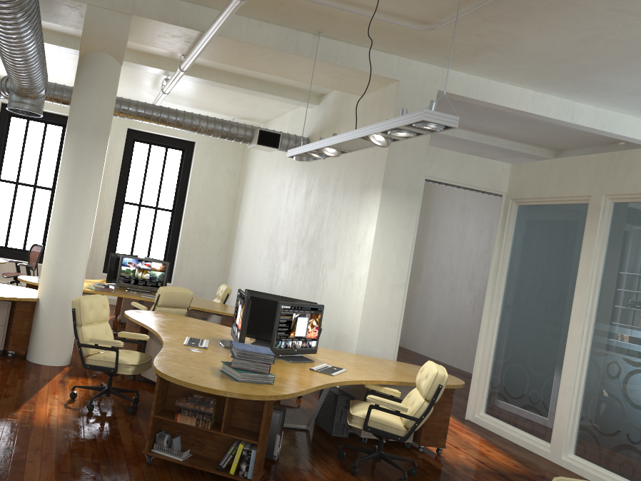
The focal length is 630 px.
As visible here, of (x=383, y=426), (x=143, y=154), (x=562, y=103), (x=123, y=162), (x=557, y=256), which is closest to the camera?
(x=383, y=426)

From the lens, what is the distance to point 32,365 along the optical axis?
6.77 metres

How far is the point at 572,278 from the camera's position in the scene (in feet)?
25.5

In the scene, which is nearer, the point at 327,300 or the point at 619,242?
the point at 619,242

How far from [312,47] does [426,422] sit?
4467mm

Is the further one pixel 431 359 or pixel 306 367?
pixel 431 359

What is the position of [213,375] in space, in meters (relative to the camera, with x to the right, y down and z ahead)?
(-0.80, 1.02, 4.72)

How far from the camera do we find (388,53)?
26.8ft

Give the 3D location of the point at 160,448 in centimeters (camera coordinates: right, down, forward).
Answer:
(-119, 157, 466)

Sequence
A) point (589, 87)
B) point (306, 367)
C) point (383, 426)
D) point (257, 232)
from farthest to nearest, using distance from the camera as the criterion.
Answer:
point (257, 232) → point (589, 87) → point (306, 367) → point (383, 426)

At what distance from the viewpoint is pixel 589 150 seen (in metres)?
11.8

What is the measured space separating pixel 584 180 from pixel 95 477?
6.14m

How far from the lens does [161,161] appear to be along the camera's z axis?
2172 cm

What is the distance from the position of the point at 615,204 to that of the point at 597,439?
2458 millimetres

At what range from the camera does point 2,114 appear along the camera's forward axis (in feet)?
41.5

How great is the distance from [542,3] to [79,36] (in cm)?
621

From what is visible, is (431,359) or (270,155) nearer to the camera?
(270,155)

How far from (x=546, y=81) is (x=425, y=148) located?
1717mm

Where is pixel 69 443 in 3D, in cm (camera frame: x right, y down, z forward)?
(-193, 158, 468)

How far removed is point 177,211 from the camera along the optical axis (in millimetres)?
14216

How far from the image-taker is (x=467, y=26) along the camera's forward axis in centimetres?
705

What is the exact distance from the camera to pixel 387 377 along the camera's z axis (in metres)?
6.24

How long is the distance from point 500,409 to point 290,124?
241 inches
